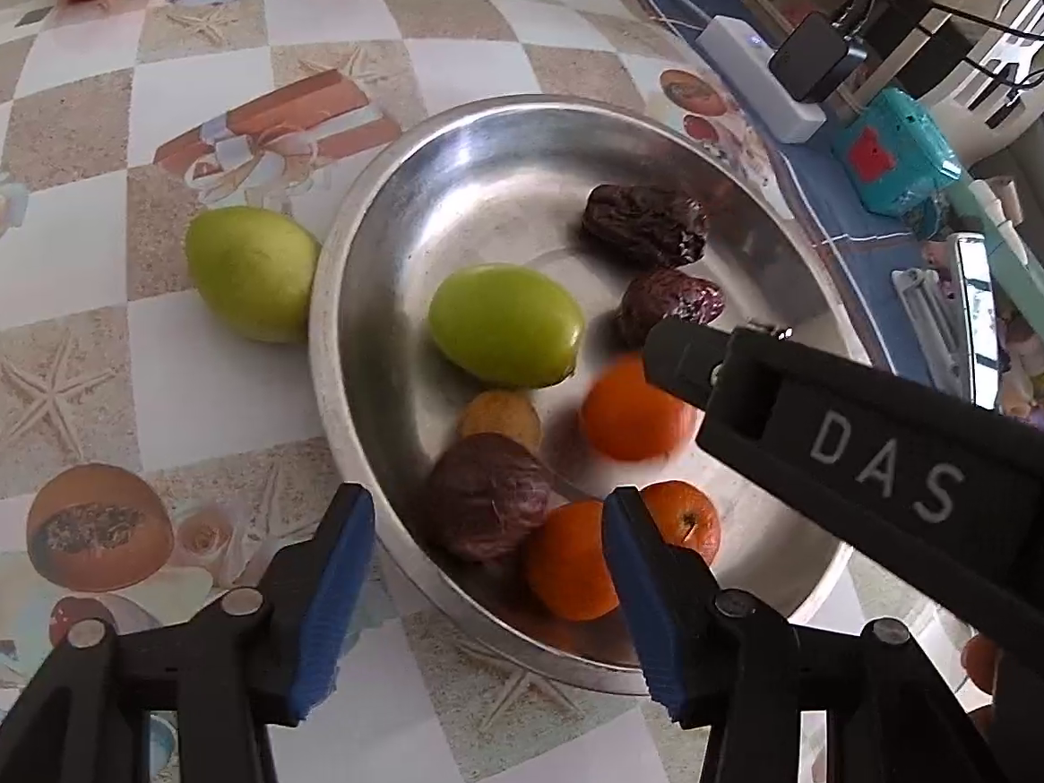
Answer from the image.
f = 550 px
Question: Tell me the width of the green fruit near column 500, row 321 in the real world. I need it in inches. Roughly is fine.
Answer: Around 2 in across.

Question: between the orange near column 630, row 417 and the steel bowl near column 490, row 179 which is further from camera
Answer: That's the steel bowl.

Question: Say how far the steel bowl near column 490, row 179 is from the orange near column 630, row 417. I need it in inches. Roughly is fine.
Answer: Roughly 4 in.

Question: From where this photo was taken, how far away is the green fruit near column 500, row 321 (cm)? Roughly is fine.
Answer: That's 17 cm.

